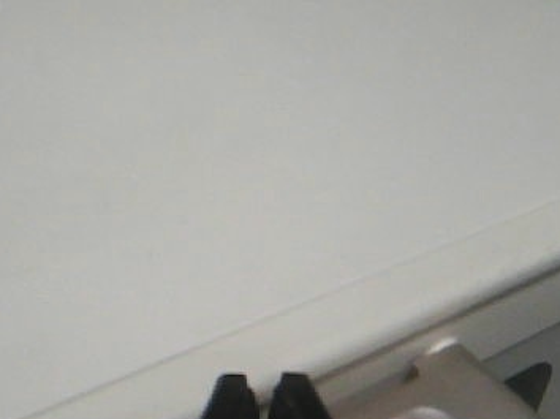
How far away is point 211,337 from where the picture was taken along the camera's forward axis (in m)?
0.138

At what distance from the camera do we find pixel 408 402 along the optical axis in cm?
14.6

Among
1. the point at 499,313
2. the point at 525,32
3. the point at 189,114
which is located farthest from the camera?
the point at 525,32

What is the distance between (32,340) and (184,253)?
35 mm

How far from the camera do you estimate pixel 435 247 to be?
0.533ft

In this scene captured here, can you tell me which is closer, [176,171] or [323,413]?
[323,413]

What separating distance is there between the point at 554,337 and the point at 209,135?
0.099 meters

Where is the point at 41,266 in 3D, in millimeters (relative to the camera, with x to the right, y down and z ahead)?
(-46, 11, 150)

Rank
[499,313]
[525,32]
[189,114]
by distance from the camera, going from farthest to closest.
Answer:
[525,32] → [189,114] → [499,313]

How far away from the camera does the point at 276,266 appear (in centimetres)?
15.4

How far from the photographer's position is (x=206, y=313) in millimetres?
143

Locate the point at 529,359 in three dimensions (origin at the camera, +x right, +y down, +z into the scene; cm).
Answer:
(6.1, 3.7, 19.2)

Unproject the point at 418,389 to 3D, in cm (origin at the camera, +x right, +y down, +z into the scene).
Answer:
(2.6, 3.4, 14.9)

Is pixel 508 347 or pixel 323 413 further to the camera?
pixel 508 347

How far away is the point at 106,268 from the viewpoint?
0.496ft

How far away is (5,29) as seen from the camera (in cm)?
23.6

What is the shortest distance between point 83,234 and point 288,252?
4.2 centimetres

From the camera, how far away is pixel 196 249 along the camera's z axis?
158 mm

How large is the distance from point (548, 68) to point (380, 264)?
112mm

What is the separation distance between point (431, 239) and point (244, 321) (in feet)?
0.153

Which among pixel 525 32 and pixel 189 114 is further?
pixel 525 32

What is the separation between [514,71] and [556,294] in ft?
0.267

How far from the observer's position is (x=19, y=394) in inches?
4.92
